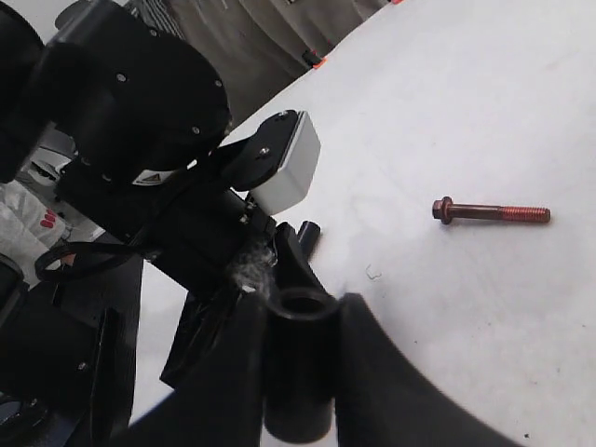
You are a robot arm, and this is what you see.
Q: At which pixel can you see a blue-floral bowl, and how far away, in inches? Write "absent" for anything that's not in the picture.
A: absent
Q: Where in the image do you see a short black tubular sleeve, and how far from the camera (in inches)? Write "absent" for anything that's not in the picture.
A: (x=301, y=363), 4.1in
